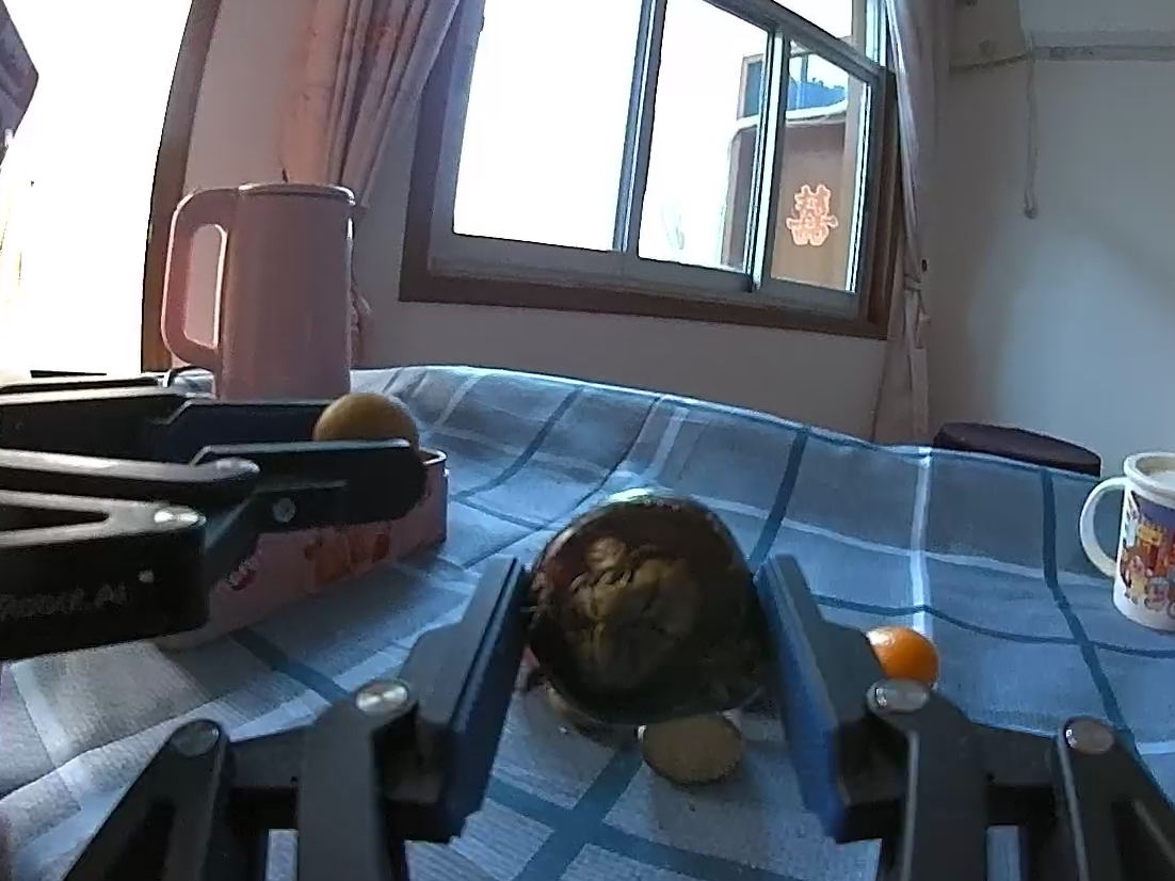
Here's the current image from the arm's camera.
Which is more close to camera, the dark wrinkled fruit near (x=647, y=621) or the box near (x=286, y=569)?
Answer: The nearer one is the dark wrinkled fruit.
